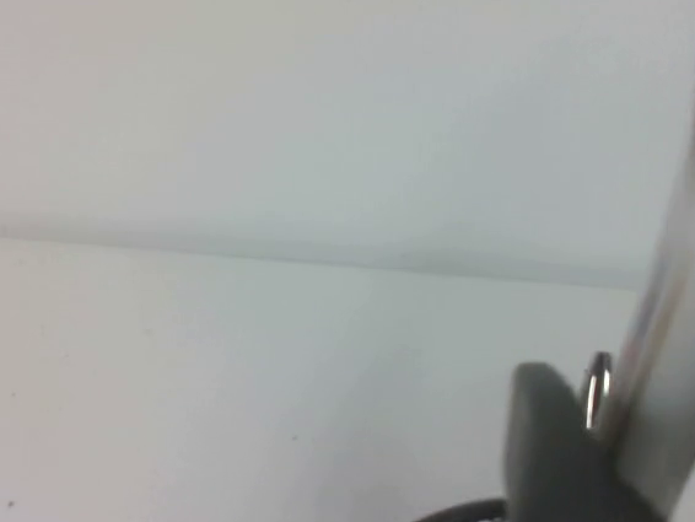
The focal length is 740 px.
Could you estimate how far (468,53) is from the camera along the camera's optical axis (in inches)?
16.48

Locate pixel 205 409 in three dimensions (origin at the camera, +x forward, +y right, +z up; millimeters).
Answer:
(406, -78, -82)

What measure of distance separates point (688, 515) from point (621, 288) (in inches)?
7.06

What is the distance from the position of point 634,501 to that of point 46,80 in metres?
0.539

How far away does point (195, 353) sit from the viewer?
459 mm

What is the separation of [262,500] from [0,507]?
13.2 cm

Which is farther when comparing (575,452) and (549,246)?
(549,246)

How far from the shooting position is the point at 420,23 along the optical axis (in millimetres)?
417

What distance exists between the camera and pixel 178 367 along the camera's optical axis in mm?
447

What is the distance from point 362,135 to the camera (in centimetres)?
47.2

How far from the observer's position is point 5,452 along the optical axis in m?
0.399

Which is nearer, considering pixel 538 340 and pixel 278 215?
pixel 538 340

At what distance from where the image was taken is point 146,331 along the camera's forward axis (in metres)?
0.493

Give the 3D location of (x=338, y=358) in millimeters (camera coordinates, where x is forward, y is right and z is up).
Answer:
(435, -5, -57)

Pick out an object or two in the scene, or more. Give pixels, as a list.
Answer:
- pale barrel (684, 295)

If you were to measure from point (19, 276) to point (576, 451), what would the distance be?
591mm

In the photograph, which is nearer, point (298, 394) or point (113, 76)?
point (298, 394)

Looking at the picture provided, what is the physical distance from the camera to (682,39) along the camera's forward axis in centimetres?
37.5
